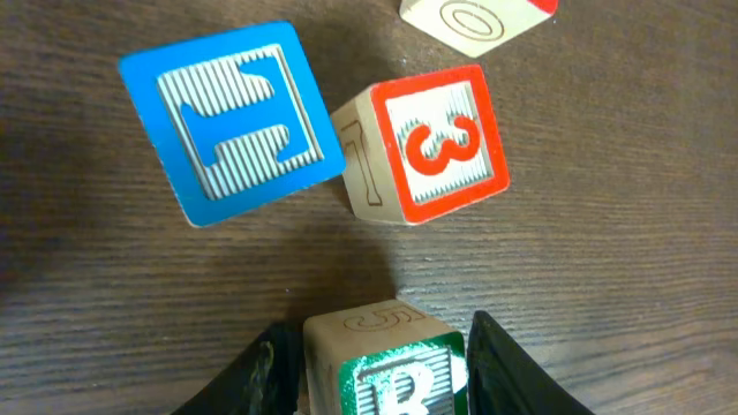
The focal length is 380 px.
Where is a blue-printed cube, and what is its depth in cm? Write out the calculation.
Pixel: (224, 91)
Endpoints: (203, 38), (267, 202)
Apparent size = sqrt((267 - 203)^2 + (202 - 38)^2) = 176 px
Physical size: about 3.0 cm
Distance = focal length * physical size / apparent size = 380 * 3.0 / 176 = 6.5 cm
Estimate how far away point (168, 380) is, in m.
0.090
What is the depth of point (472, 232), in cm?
12.4
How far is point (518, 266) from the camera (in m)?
0.132
